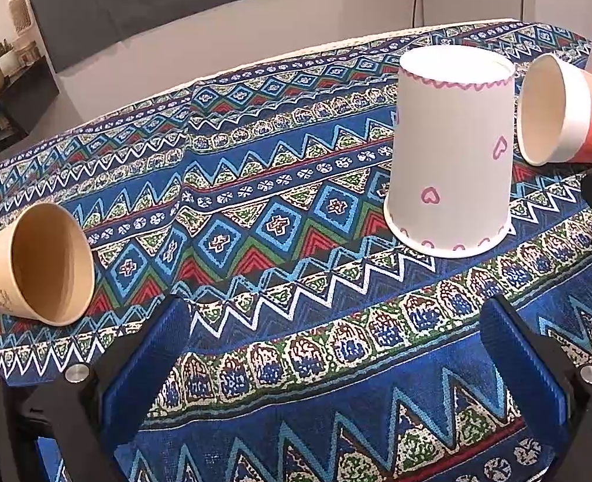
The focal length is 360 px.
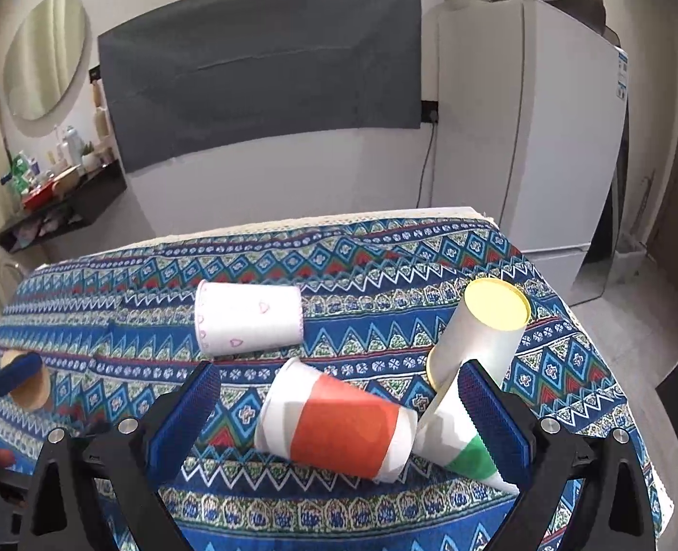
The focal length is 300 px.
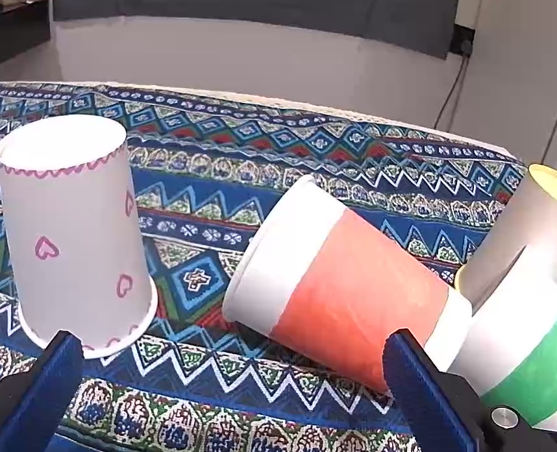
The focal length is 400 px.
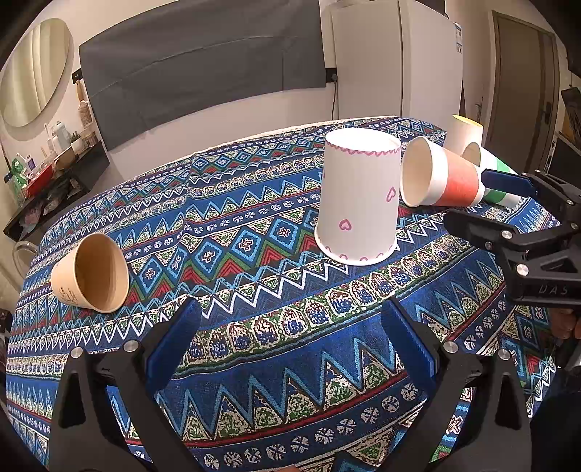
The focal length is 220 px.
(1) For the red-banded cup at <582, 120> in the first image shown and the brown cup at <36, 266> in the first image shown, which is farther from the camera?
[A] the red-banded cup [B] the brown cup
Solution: [B]
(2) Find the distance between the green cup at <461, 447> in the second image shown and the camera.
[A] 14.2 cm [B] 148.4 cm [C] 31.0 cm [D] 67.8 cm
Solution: [A]
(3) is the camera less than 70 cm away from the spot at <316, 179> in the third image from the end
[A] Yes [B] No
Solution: [B]
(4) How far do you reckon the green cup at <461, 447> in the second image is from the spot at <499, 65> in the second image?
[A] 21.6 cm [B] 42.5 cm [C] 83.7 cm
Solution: [C]
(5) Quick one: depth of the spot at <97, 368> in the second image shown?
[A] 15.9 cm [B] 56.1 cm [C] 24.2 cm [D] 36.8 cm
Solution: [C]
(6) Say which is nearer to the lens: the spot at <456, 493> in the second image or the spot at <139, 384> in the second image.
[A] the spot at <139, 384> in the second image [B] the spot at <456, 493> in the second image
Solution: [B]
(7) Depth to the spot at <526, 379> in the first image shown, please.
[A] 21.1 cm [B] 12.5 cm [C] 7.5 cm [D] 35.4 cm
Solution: [C]
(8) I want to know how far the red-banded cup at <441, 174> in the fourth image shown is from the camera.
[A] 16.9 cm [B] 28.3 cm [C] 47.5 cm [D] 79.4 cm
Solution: [A]
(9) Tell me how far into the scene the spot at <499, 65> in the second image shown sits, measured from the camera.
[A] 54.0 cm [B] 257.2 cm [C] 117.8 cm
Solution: [A]
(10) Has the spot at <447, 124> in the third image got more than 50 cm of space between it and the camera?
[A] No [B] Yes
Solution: [B]
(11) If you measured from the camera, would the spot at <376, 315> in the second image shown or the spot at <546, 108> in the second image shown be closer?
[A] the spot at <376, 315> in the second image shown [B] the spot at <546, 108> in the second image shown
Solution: [A]
